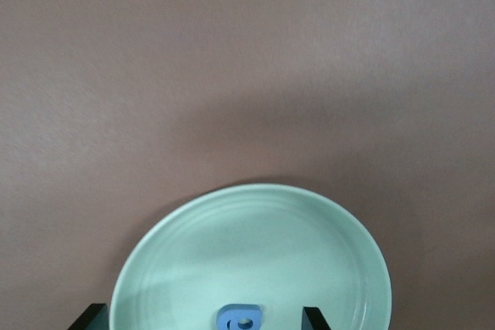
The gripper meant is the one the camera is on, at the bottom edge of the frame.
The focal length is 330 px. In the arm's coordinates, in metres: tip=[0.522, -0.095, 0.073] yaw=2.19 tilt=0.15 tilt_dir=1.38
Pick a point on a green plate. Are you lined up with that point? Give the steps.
Green plate: at (249, 237)
Where the gripper would land: (201, 263)
Gap right in the image: about 0.036 m
Gap up in the image: about 0.019 m
Image right, in the arm's axes = (cos(yaw), sin(yaw)) = (cos(2.19), sin(2.19)) = (-0.580, 0.814)
Image up, in the arm's axes = (-sin(yaw), cos(yaw)) = (-0.814, -0.580)
Move = gap right * image right + gap up * image up = 0.036 * (-0.580, 0.814) + 0.019 * (-0.814, -0.580) = (-0.036, 0.018) m
Goal = tip + move = (0.522, -0.095) + (-0.036, 0.018) = (0.486, -0.077) m
Length of the move = sqrt((-0.036)^2 + 0.018^2) = 0.040 m
Lined up (within 0.02 m)? 0.040 >= 0.02, so no
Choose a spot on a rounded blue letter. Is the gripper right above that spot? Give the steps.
Rounded blue letter: at (239, 320)
Where the gripper would land: (201, 263)
Gap right in the image: about 0.028 m
Gap up in the image: about -0.047 m
Image right, in the arm's axes = (cos(yaw), sin(yaw)) = (cos(2.19), sin(2.19)) = (-0.580, 0.814)
Image up, in the arm's axes = (-sin(yaw), cos(yaw)) = (-0.814, -0.580)
Move = gap right * image right + gap up * image up = 0.028 * (-0.580, 0.814) + (-0.047) * (-0.814, -0.580) = (0.022, 0.050) m
Goal = tip + move = (0.522, -0.095) + (0.022, 0.050) = (0.544, -0.045) m
Length of the move = sqrt(0.022^2 + 0.050^2) = 0.055 m
Lined up (within 0.02 m)? 0.055 >= 0.02, so no
